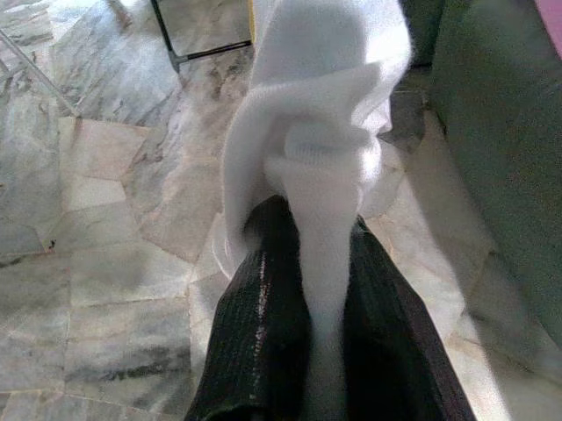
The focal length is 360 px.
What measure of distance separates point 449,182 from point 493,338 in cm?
37.3

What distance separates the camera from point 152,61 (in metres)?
1.271

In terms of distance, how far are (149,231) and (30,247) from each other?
0.316 m

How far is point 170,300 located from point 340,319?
816 mm

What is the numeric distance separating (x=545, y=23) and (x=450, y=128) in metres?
0.365

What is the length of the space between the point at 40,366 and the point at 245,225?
907 mm

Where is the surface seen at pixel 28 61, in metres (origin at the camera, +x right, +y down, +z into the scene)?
(-0.739, -0.425, 1.037)

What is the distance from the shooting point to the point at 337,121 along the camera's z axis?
6.6 cm

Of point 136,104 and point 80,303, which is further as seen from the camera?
point 136,104

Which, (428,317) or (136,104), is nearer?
(428,317)

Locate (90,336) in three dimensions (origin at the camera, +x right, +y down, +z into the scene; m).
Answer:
(-0.420, 0.285, 0.781)

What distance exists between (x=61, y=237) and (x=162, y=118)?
1.474ft

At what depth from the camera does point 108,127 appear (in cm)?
111.5

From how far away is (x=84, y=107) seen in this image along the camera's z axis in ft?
3.855

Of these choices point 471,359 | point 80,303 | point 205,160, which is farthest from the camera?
point 205,160

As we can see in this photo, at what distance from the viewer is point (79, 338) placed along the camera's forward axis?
782mm

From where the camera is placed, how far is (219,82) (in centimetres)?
117.8

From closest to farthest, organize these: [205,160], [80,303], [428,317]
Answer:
1. [428,317]
2. [80,303]
3. [205,160]

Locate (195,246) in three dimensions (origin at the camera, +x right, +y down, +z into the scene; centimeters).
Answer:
(-21.0, 9.7, 87.0)

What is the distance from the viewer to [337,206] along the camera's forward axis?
63 millimetres

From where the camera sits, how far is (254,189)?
8.0 centimetres

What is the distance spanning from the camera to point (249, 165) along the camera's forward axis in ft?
0.254
